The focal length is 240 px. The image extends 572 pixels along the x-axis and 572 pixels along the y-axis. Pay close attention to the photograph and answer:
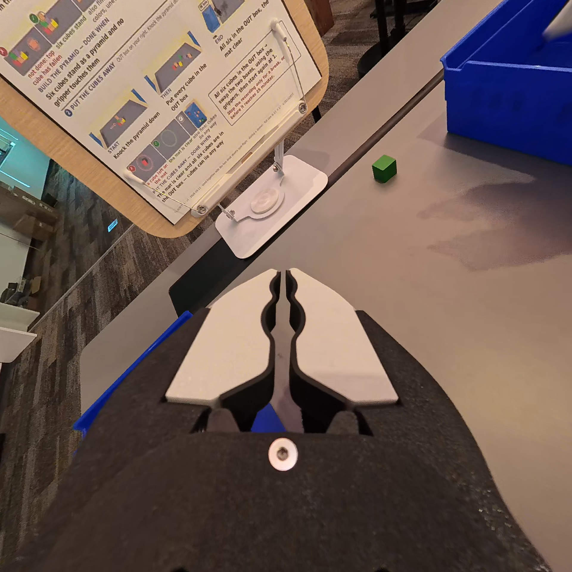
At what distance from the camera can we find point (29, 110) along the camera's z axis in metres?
0.245

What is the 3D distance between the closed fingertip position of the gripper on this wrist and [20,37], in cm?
34.6

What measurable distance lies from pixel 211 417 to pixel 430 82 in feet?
2.001

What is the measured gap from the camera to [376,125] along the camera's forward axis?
444 mm

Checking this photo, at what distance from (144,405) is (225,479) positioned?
30 mm

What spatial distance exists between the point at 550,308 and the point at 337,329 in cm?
27.8

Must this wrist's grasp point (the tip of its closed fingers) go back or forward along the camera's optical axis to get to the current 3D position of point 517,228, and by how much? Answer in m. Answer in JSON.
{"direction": "forward", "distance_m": 0.129}

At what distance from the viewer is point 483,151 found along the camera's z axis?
1.085 ft

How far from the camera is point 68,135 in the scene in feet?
0.863

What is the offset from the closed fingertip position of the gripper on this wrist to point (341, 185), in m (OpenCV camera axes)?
(0.098, -0.169, 0.276)

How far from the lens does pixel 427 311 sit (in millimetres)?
279

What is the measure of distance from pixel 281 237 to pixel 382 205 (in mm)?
172

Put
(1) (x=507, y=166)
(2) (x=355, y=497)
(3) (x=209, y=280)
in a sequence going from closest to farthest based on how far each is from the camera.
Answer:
(2) (x=355, y=497) → (1) (x=507, y=166) → (3) (x=209, y=280)

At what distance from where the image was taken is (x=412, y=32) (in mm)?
517

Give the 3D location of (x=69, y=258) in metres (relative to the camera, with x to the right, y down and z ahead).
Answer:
(-2.679, -0.345, 2.975)

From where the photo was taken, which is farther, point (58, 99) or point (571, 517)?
point (58, 99)

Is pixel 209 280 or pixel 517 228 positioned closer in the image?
pixel 517 228

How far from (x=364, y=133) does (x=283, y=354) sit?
427 mm

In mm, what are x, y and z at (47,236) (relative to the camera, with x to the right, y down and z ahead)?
(-3760, -783, 3788)

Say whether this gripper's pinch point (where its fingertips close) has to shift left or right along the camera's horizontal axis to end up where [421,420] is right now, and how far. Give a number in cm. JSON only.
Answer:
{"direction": "right", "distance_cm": 3.5}

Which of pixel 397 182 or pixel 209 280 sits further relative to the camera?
pixel 209 280

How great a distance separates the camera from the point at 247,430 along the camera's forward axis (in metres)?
0.308

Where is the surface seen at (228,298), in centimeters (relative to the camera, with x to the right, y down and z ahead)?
(-2.5, 0.5, 10.2)

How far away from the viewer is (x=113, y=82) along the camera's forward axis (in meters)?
0.258

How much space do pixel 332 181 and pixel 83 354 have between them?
0.663 meters

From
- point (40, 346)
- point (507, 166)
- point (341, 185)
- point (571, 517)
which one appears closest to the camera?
point (571, 517)

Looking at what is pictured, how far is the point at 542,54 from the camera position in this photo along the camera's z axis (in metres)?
0.349
